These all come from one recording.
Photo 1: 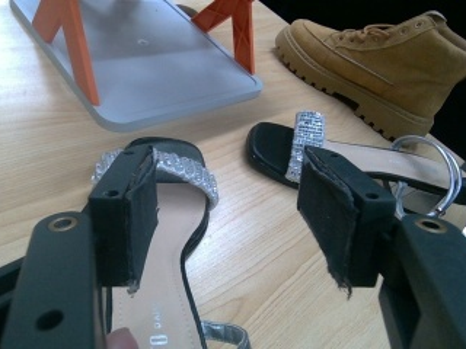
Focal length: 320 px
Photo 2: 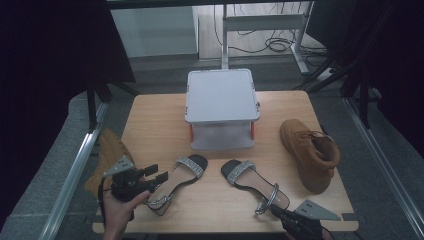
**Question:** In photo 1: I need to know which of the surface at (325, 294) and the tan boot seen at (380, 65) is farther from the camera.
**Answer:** The tan boot seen at (380, 65), it's more distant.

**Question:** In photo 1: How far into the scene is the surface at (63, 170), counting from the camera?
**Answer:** It's 24.5 cm away.

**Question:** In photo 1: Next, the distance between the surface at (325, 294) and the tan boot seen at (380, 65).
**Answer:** Around 33.7 cm.

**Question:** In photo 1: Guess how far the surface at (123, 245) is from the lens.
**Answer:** The camera is 7.8 cm from the surface at (123, 245).

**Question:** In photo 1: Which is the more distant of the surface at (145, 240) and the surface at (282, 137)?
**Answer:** The surface at (282, 137).

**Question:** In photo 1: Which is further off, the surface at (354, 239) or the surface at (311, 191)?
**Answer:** My answer is the surface at (311, 191).

